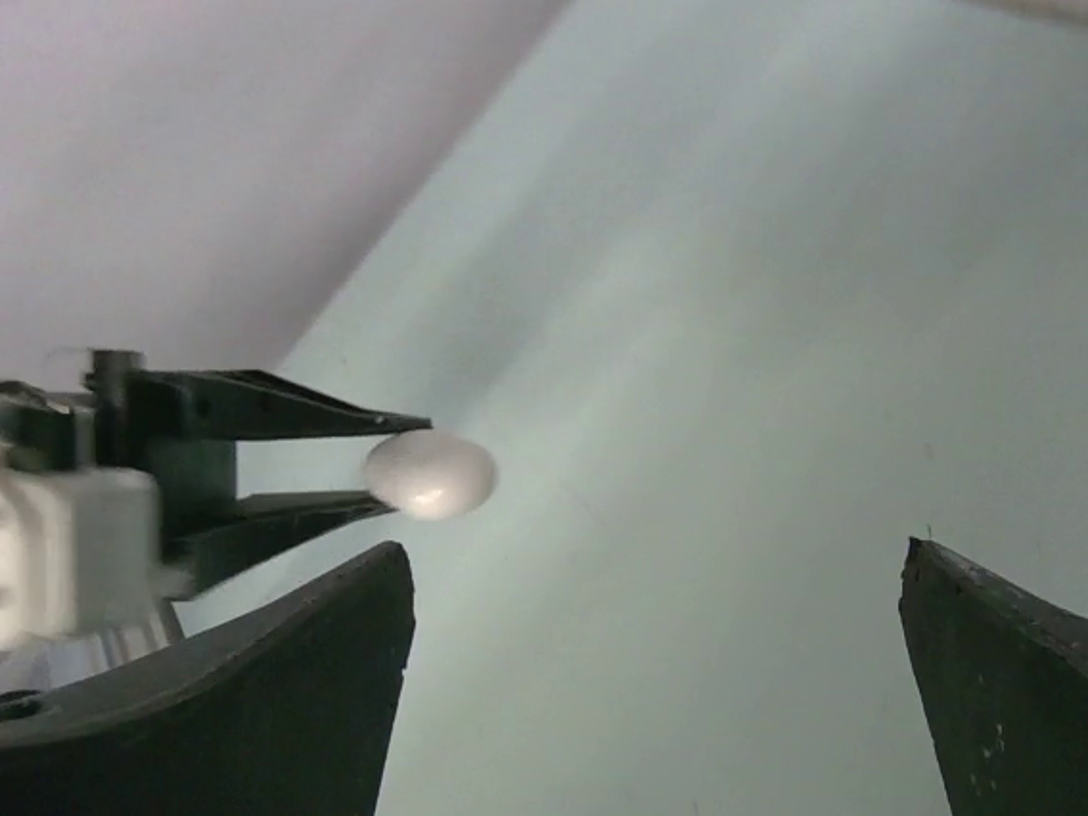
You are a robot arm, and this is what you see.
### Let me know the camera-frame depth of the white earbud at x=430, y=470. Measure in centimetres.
The depth is 31.4 centimetres.

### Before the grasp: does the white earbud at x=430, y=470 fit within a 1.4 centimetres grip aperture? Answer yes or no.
No

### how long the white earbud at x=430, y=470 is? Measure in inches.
Looks like 2.0 inches.

